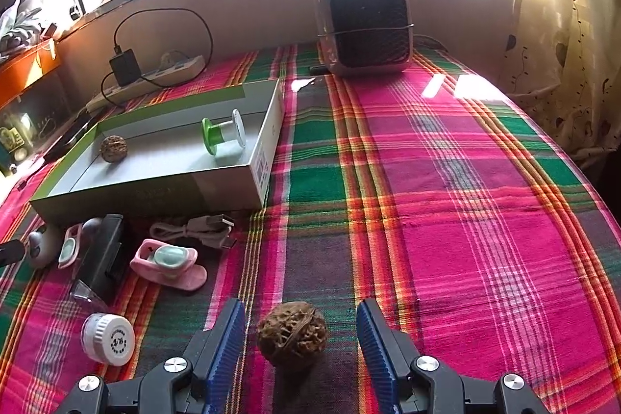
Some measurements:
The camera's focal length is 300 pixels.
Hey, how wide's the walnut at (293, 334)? approximately 2.9 cm
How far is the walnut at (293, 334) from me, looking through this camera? approximately 11.1 cm
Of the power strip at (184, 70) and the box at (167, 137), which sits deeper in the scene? the power strip
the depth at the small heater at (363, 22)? approximately 28.0 cm
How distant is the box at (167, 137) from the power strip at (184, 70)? approximately 23.0 cm
